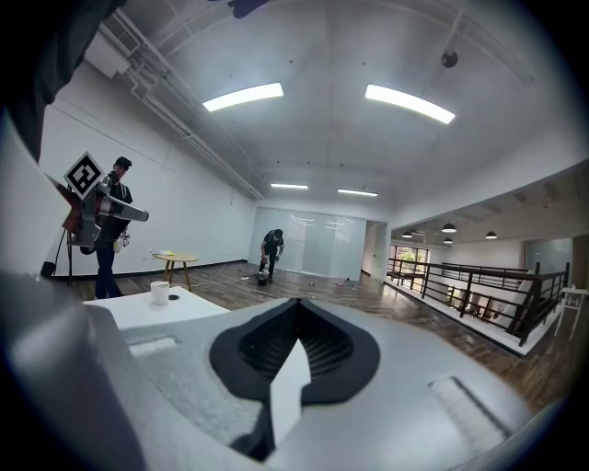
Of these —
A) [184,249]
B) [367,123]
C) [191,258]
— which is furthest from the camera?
[184,249]

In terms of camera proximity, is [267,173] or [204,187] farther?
[267,173]

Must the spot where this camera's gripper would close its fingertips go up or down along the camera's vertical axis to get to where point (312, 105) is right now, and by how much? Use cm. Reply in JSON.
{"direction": "up", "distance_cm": 243.5}

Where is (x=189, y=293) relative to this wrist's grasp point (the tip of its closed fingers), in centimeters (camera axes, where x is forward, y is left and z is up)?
(42.3, 49.7, -22.7)

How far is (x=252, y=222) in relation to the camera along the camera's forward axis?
213.17 inches

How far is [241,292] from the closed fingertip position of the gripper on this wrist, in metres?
2.658

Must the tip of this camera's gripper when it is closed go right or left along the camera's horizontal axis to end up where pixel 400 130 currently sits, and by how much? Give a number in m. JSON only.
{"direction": "right", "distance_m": 2.131}

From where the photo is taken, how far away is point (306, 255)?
4.903m

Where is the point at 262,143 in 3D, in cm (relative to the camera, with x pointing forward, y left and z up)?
(326.4, 89.6, 243.6)

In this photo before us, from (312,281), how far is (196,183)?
3984 mm

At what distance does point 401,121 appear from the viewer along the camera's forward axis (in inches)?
72.14

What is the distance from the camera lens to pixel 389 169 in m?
3.444

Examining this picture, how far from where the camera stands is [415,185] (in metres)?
3.109

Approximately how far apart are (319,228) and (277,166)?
260.4cm

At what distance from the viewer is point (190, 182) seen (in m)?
2.574

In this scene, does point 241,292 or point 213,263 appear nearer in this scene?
point 241,292

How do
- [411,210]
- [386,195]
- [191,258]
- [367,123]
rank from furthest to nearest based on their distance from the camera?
[386,195], [411,210], [367,123], [191,258]

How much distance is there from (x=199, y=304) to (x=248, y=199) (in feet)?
16.212

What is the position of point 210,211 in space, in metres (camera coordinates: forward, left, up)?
(3.331, 2.289, 0.620)

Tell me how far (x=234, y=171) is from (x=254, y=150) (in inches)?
41.45

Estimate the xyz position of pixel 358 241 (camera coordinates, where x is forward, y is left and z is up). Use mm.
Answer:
(4636, -2175, -249)

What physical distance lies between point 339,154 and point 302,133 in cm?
114.2

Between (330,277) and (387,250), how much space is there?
7.345 ft

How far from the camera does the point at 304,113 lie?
2237mm

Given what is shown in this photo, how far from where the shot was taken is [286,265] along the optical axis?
4969 mm

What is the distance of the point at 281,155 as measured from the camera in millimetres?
3782
